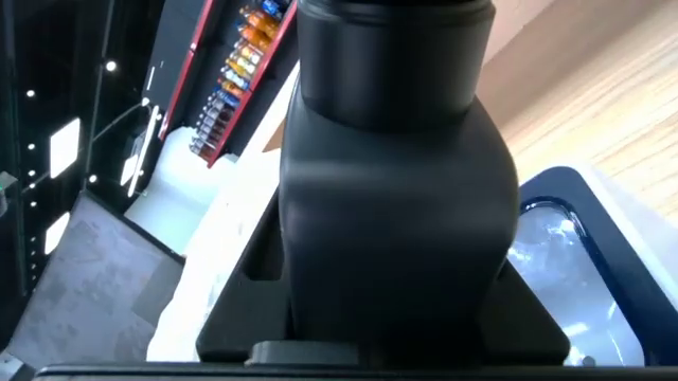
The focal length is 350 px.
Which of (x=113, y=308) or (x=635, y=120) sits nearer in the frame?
(x=635, y=120)

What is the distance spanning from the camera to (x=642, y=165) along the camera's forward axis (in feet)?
0.621

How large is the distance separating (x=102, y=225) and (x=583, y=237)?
2.372 ft

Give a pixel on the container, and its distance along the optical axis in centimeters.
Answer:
[577, 280], 11.7 centimeters

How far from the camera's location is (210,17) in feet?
6.297

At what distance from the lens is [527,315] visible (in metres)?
0.074

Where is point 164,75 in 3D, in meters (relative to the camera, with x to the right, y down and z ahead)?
(-1.187, -0.790, 2.382)

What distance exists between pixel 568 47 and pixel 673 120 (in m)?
0.139

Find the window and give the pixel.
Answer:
(577,243)

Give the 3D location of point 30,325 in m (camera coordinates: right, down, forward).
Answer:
(-0.658, 0.291, 0.742)

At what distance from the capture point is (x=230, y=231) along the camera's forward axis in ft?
1.339

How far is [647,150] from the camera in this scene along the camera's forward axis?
191 millimetres

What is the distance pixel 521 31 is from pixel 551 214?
328 mm

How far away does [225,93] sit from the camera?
2153 millimetres

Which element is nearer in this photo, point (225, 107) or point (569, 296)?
point (569, 296)

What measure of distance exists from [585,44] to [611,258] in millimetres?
247

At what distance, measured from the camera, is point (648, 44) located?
227 millimetres

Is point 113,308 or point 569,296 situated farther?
point 113,308

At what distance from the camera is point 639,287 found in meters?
0.100
